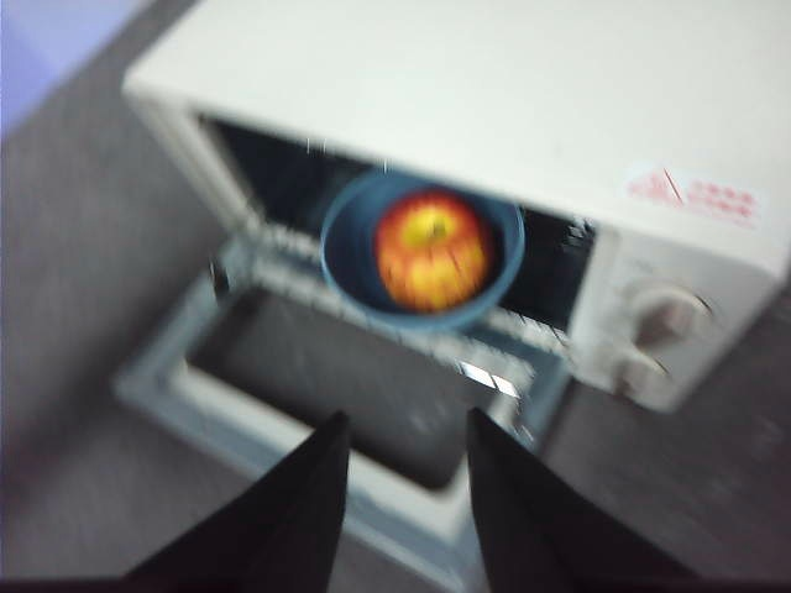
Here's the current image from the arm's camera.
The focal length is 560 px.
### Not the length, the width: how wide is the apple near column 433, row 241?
2.6in

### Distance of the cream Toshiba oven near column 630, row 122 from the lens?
9.8in

